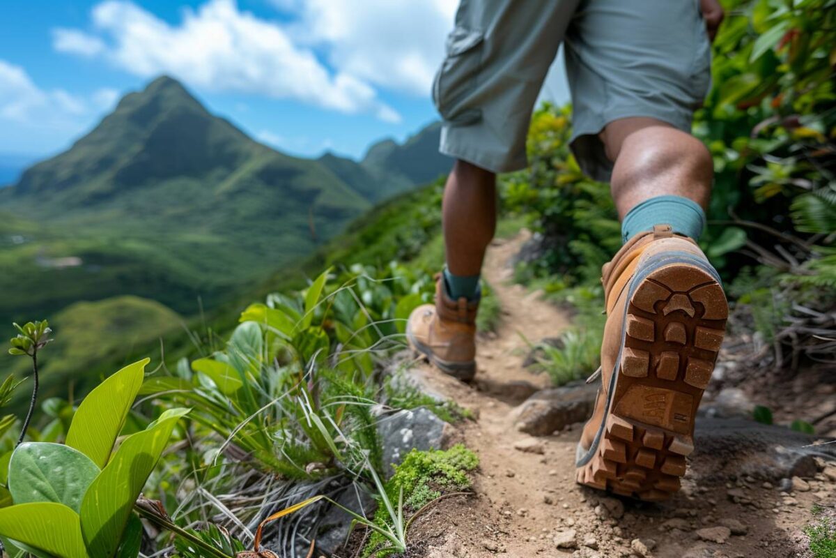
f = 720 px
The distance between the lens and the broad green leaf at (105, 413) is 71.2 cm.
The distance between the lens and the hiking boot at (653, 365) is 70.8 cm.
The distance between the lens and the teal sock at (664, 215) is 77.2 cm.
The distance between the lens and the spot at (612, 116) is 93.4 cm.
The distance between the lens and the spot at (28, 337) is 69.1 cm.
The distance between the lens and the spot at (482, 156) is 105.9 cm.
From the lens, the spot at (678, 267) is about 67.4 cm away.
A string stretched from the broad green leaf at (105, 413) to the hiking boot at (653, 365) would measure 53.9 cm.
